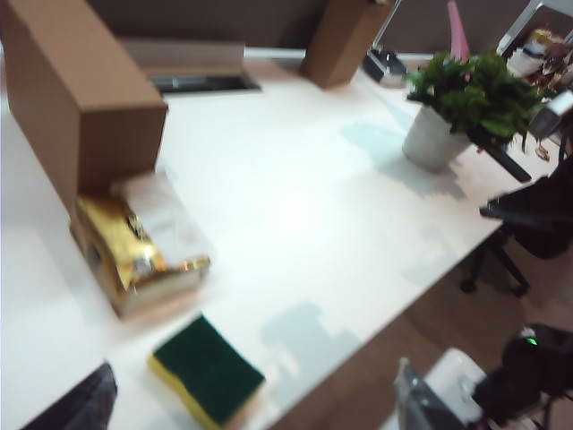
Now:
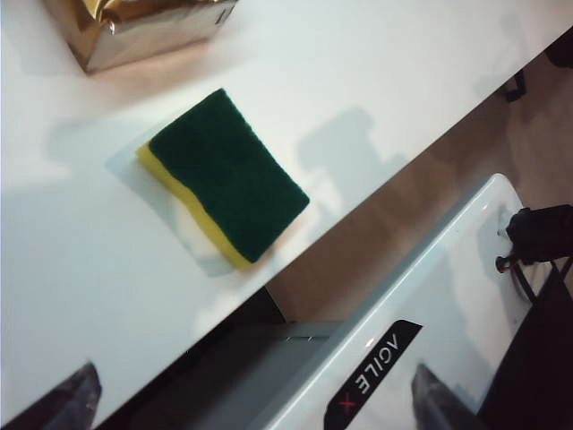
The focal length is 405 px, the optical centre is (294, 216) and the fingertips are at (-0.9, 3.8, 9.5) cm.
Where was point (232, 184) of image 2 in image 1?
[207, 372]
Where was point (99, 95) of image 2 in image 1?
[127, 331]
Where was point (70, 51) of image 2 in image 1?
[112, 310]
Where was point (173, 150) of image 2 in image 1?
[168, 354]
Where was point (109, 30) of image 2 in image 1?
[134, 294]
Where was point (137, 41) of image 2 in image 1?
[150, 297]
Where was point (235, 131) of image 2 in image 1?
[211, 339]
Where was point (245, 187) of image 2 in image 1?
[217, 373]
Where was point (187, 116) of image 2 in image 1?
[179, 334]
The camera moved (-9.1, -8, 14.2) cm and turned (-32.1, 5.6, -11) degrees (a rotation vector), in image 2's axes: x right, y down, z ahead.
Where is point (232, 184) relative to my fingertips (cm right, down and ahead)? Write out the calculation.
Same point in image 1: (207, 372)
Lens distortion: small
With the camera's turn undone = (207, 372) rotated by (32.1, -5.6, 11) degrees = (162, 116)
Disparity in x = 162 - 232 = -70 px
Pixels from centre = 162 - 294 = -132 px
Depth = (focal length * move right - pixels from centre * move ahead) / disparity = (405 * (-9.1) - (-132) * 14.2) / (-70) = (-3685.5 - (-1874.4)) / (-70) = -1811.1 / (-70) = 25.9 cm
Right of the camera = (x - centre x) * depth / focal length = (232 - 294) * 25.9 / 405 = -4.0 cm
Down from the camera = (y - centre y) * depth / focal length = (184 - 216) * 25.9 / 405 = -2.0 cm
From the fingertips = (right, down, depth) - fingertips = (-4.0, -2.0, 25.9) - (-0.9, 3.8, 9.5) = (-3.1, -5.8, 16.4) cm
Between the fingers? no
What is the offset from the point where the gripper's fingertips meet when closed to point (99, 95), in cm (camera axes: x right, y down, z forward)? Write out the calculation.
Same point in image 1: (127, 331)
Lens distortion: small, but the parallax is too slight for a reliable depth
Depth: about 25.8 cm
Right of the camera: about -12.3 cm
Down from the camera: about -7.6 cm
From the fingertips = (right, down, depth) - fingertips = (-12.3, -7.6, 25.8) - (-0.9, 3.8, 9.5) = (-11.4, -11.4, 16.3) cm
Between the fingers? no
